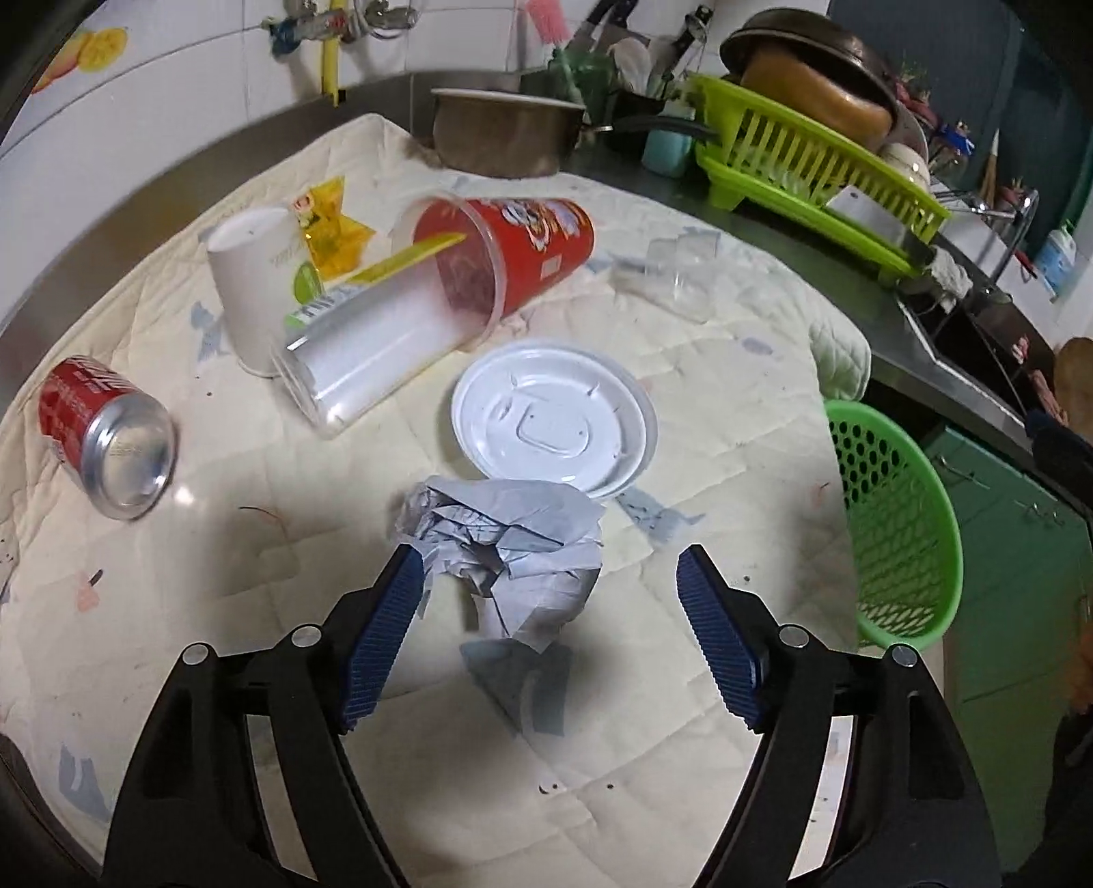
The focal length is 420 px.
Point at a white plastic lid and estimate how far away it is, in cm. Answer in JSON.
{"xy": [554, 427], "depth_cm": 20.9}
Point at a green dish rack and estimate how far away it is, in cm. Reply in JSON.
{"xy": [813, 161], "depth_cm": 36.4}
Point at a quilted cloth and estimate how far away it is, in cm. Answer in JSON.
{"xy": [718, 383], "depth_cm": 24.6}
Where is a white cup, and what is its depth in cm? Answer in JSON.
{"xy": [250, 287], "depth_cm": 16.1}
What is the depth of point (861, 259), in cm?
49.9
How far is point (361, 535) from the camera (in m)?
0.164
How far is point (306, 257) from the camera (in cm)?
18.2
